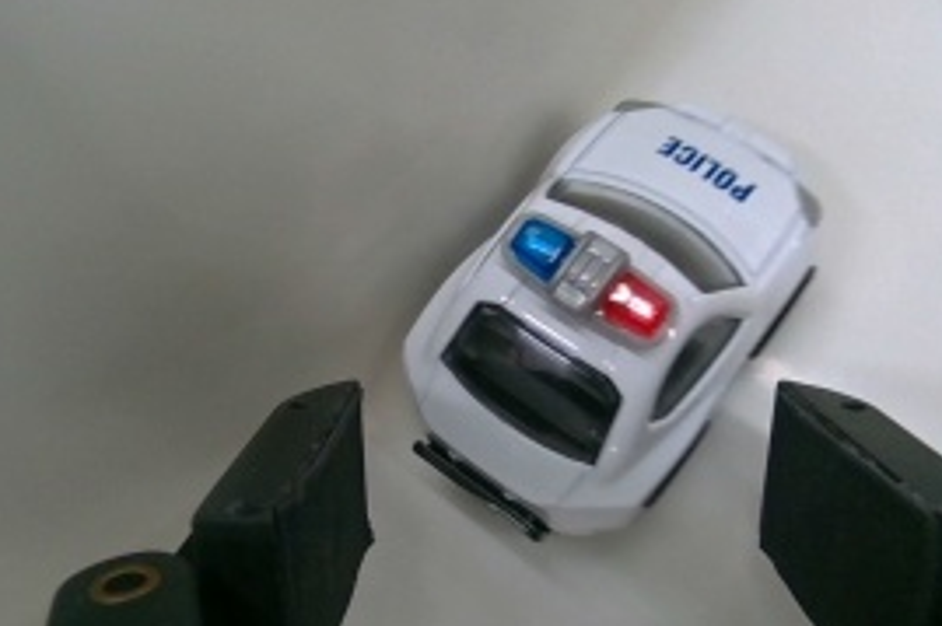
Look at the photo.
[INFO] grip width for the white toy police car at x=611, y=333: 3.7 centimeters
